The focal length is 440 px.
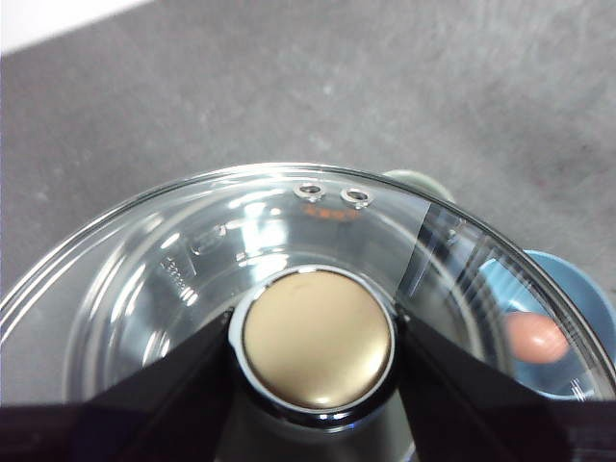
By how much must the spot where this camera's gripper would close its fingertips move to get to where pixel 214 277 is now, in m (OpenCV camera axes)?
(-0.045, -0.006, 0.062)

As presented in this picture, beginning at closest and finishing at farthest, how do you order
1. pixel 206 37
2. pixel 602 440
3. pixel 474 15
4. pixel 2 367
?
1. pixel 602 440
2. pixel 2 367
3. pixel 206 37
4. pixel 474 15

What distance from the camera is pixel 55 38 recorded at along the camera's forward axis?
0.554m

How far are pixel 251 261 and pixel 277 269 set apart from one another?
0.041 ft

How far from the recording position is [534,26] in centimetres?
62.1

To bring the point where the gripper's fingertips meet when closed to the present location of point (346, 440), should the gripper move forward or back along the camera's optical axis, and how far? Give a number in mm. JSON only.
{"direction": "back", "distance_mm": 20}

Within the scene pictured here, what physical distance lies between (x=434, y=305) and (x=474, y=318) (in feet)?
0.055

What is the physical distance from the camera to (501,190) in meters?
0.470

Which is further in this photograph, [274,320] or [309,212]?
[309,212]

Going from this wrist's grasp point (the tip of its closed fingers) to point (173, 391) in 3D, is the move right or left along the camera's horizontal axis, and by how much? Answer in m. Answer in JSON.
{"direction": "left", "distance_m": 0.027}

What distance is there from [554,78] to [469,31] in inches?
5.14

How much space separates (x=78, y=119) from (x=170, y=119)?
0.338ft

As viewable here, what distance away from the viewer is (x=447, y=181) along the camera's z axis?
47.1 centimetres

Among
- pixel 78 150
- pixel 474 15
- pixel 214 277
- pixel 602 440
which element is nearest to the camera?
pixel 602 440

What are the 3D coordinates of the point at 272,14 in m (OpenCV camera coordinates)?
(-0.058, -0.295, 0.597)

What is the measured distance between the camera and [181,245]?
0.189 meters

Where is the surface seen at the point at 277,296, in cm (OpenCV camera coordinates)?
(-0.9, 1.6, 10.8)

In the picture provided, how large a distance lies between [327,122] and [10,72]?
15.30 inches

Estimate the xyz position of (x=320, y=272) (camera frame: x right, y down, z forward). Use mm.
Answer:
(1, 11, 112)

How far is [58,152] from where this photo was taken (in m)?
0.468

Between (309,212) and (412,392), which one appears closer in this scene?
(412,392)

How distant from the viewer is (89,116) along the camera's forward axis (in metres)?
0.492

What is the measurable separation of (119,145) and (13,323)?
0.348 metres

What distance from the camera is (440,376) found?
89mm

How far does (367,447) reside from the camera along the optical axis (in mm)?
118

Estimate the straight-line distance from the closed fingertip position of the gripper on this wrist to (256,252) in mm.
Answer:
75

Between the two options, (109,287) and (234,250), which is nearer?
(109,287)
